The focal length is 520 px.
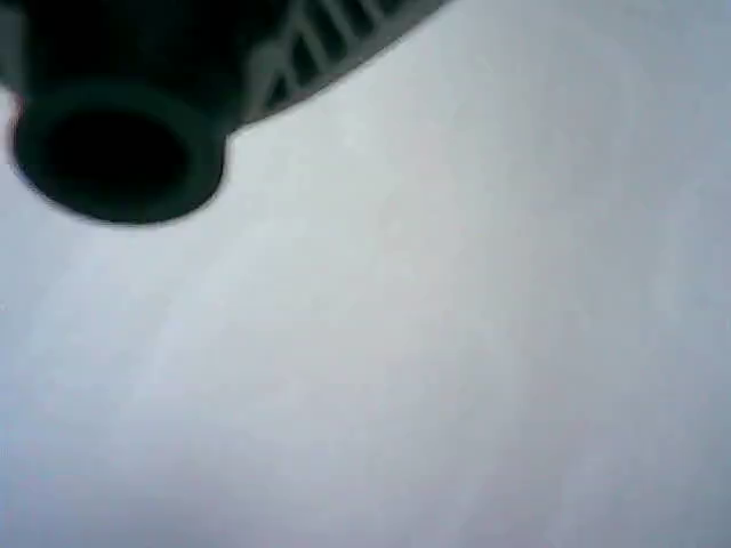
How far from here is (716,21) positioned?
17.8 centimetres

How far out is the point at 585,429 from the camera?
240 mm

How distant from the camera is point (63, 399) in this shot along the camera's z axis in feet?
0.784

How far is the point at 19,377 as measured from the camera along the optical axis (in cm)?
23.5

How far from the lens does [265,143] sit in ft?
0.642

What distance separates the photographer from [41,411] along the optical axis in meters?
0.242

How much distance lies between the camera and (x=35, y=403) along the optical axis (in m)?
0.240

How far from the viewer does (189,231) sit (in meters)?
0.209
